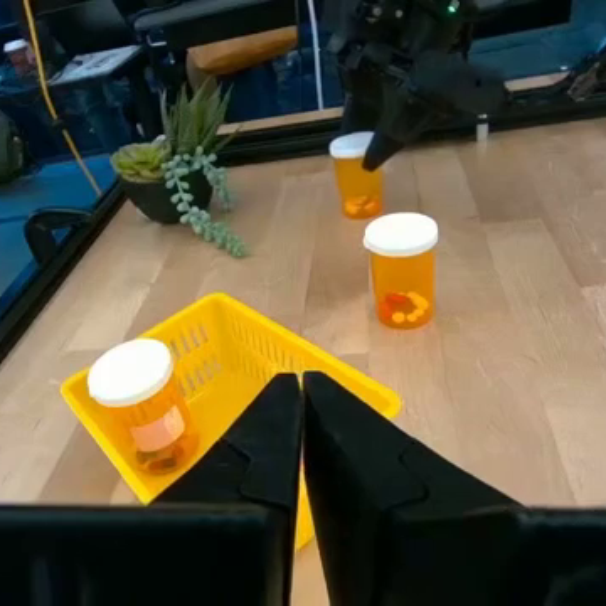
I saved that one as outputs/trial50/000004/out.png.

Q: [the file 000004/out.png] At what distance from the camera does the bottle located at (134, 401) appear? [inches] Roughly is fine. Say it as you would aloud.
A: eleven inches
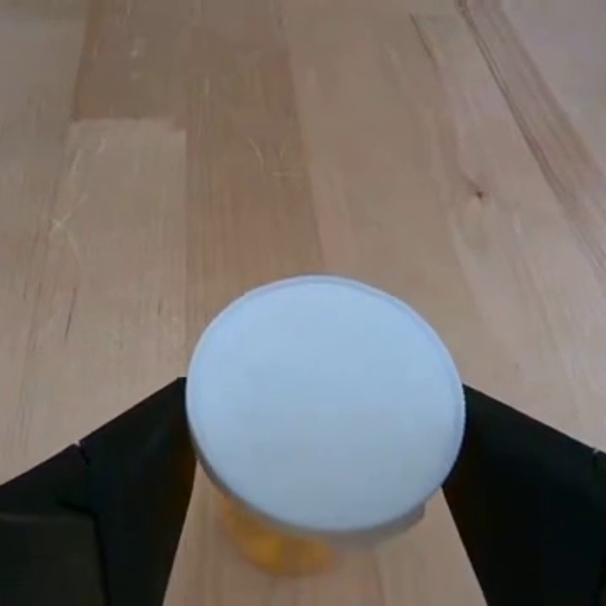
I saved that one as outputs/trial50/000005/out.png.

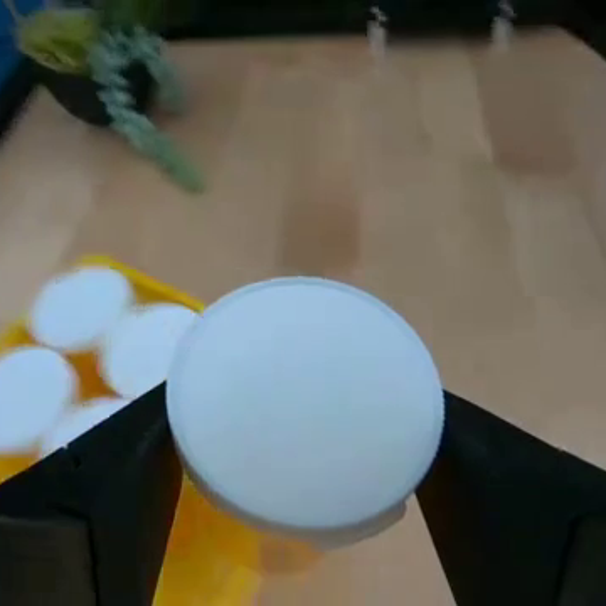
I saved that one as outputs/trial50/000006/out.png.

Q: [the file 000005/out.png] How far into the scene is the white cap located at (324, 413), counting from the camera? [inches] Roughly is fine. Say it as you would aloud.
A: three inches
